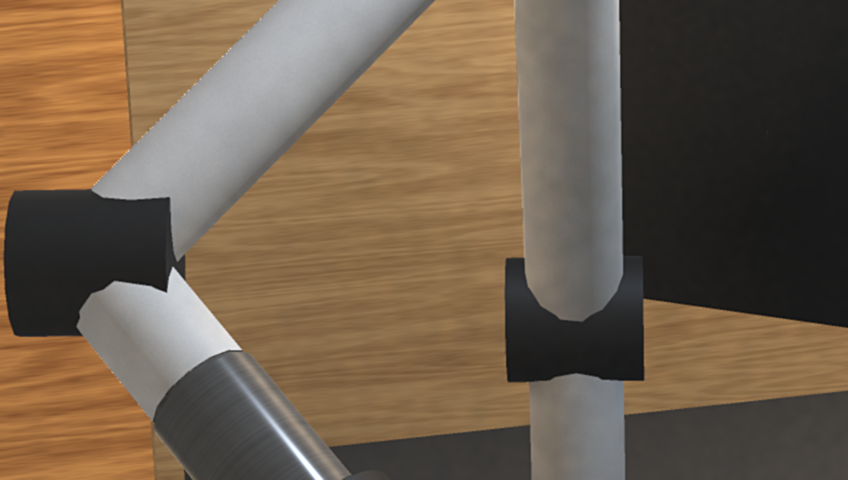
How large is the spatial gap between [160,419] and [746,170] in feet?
1.42

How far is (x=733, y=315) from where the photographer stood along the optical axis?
1.90 meters

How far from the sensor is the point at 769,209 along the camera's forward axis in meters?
1.62

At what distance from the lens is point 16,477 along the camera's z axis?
10.588 ft

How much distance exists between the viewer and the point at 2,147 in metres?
3.11

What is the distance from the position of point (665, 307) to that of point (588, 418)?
0.34 m

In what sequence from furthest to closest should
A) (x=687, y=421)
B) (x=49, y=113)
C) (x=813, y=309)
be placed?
(x=49, y=113), (x=687, y=421), (x=813, y=309)

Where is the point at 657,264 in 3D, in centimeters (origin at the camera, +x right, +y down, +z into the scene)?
(11.6, 1.2, 165.7)

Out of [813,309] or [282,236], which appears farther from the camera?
[282,236]

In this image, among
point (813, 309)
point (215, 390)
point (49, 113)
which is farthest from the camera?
point (49, 113)

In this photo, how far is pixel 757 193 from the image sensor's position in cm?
161.9

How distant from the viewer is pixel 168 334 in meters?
1.29

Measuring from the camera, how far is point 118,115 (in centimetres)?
311.8

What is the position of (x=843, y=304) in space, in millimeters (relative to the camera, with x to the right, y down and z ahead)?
(203, 31, 1619)

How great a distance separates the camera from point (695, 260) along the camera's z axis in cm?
164.7

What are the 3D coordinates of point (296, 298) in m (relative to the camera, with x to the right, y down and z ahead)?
(-0.070, 0.032, 1.844)

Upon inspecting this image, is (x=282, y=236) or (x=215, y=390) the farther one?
(x=282, y=236)

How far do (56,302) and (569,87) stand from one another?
265 mm

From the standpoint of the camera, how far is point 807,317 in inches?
64.19

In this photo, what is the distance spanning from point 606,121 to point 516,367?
13.9 cm

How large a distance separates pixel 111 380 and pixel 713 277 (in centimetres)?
163.0

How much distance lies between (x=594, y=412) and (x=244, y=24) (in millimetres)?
349

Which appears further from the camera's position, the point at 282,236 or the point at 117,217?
the point at 282,236
